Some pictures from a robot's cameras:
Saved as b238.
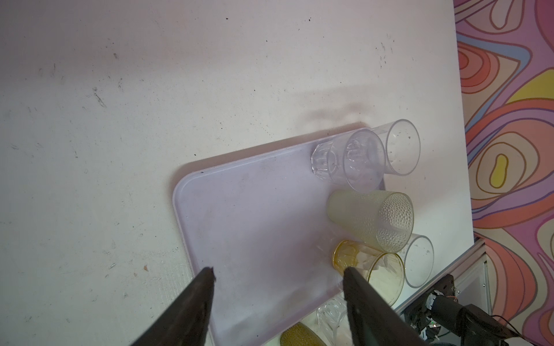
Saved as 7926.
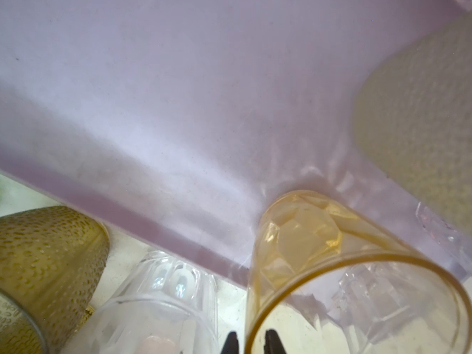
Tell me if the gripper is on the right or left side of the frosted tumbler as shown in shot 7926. Right.
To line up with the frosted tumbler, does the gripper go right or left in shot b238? Right.
